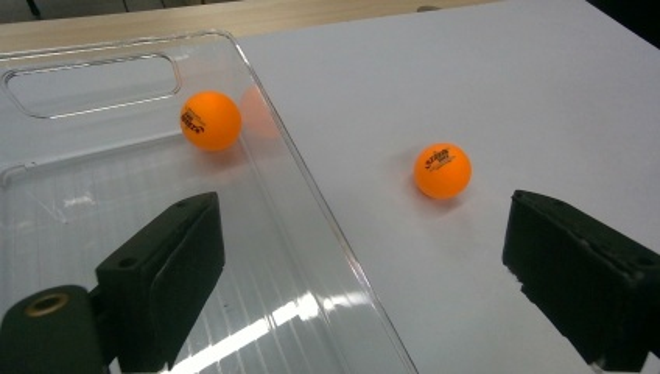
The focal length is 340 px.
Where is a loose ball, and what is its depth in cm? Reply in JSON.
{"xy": [442, 170], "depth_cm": 22.8}
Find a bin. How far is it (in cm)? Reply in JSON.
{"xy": [114, 190], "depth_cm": 22.0}
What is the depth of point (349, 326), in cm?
19.5
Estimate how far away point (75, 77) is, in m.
0.238
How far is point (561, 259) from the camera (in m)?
0.069
